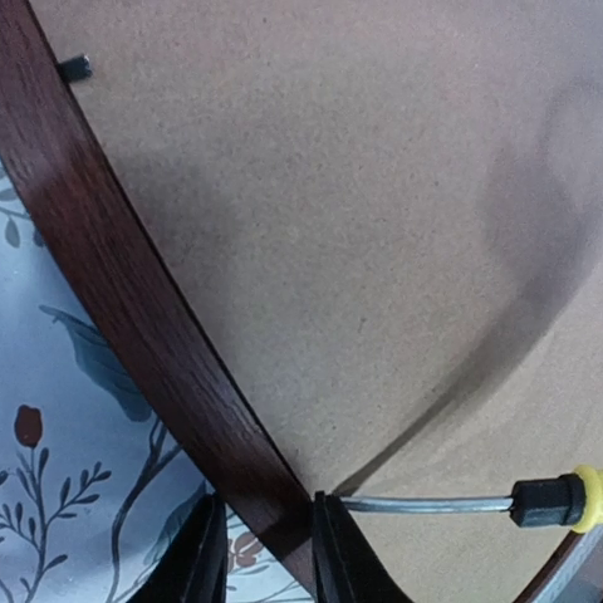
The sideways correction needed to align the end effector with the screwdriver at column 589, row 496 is 0.081 meters to the right.
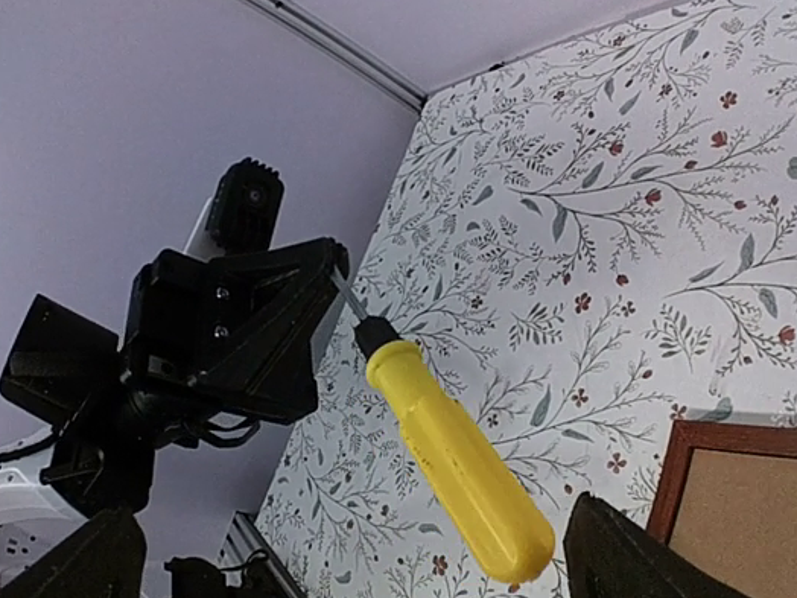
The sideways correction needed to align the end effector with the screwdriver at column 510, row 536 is 0.035 meters to the right.
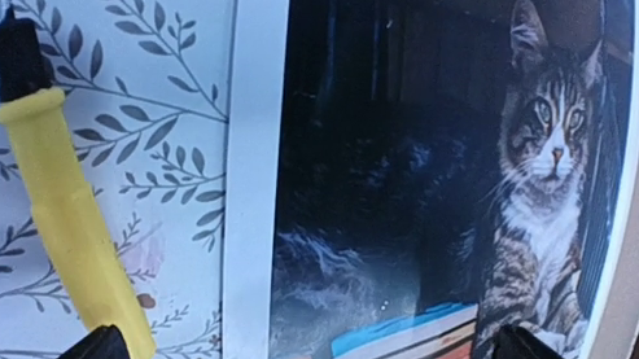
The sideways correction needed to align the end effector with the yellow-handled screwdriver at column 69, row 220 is 0.058 meters to the left.
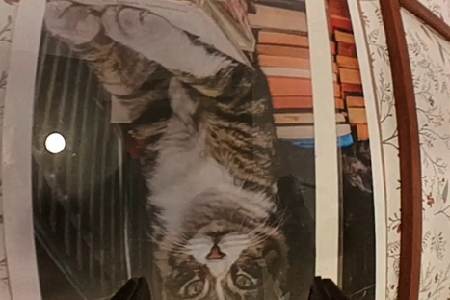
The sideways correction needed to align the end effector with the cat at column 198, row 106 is 0.019 meters to the left.
